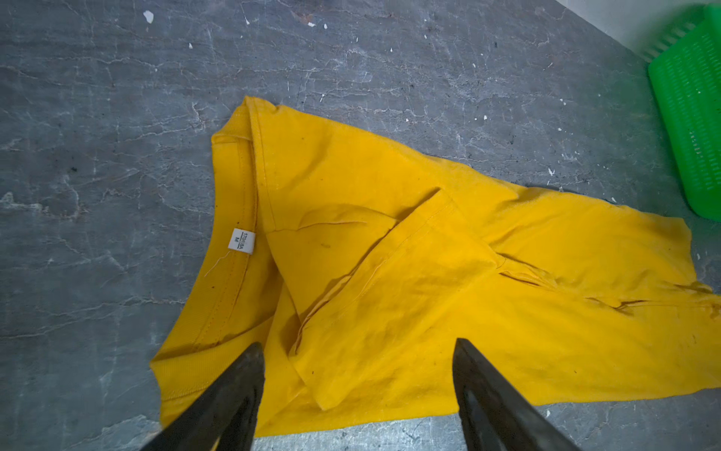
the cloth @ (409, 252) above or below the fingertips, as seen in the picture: Above
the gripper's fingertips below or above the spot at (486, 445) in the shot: Above
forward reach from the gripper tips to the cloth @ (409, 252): 4.5 inches
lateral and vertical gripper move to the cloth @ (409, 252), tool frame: Right by 1.6 inches, down by 1.3 inches
